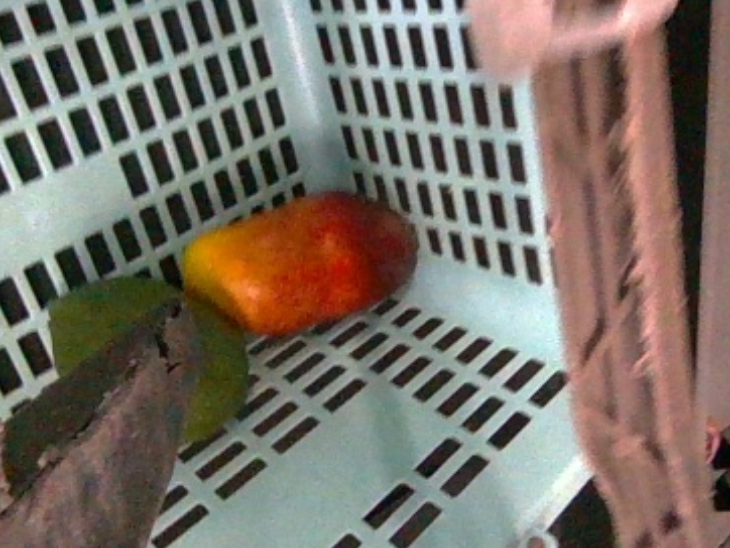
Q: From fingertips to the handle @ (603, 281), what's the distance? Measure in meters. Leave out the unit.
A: 0.011
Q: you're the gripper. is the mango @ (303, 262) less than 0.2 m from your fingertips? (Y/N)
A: N
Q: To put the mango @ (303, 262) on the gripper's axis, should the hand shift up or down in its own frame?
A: down
